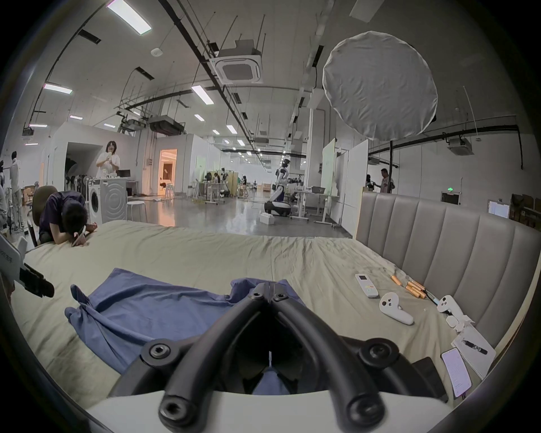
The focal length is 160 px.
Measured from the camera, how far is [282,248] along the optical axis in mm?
820

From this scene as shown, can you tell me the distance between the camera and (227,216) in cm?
384.2

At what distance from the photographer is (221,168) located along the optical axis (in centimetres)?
705.0

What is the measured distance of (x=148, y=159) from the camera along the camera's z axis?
5.757 metres

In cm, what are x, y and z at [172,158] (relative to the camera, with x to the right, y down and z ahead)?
(-467.1, -279.4, 636.6)

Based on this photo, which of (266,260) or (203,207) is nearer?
(266,260)

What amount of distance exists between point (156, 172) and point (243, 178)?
4.283 metres

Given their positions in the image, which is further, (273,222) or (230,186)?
(230,186)

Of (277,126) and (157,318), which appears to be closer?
(157,318)

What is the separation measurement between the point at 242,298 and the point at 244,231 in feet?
7.937

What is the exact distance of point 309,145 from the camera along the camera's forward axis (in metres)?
5.634

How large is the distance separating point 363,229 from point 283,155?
21.769 ft

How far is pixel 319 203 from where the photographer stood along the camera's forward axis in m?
4.925

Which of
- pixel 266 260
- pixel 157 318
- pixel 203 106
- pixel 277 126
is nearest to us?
pixel 157 318

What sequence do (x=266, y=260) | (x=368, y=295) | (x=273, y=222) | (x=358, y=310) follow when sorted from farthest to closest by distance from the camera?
(x=273, y=222) > (x=266, y=260) > (x=368, y=295) > (x=358, y=310)

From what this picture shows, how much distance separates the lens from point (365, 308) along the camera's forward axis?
37.1 cm

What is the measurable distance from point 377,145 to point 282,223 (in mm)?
7973

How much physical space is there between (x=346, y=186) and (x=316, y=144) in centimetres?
313.2

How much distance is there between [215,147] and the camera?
6.927m

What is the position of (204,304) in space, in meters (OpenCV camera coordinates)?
(-0.176, 0.233, 0.361)

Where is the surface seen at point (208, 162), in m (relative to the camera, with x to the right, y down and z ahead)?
(-2.996, -2.616, 7.034)

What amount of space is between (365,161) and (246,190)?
532.3cm

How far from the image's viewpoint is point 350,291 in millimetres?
461
